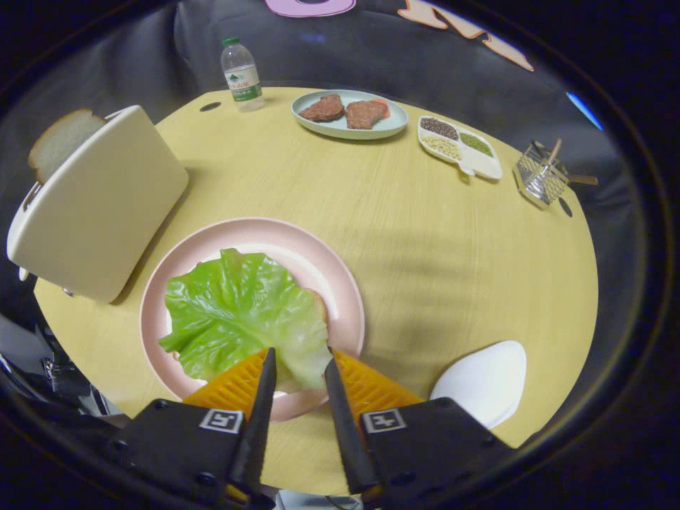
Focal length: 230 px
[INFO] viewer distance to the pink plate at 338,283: 0.19 m
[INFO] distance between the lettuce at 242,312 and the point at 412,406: 0.14 m
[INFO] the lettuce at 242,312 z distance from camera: 0.16 m
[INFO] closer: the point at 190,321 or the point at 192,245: The point at 190,321
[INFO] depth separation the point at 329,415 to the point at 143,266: 0.05 m
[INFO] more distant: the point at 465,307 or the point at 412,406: The point at 465,307
